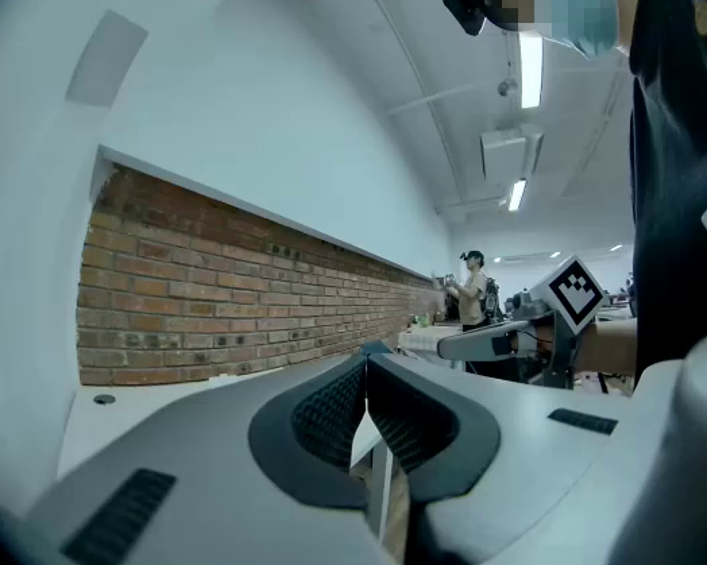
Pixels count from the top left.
How far are point <243, 216> and the red brick wall at pixel <230, 301> from each other? (Unit: m) About 0.37 m.
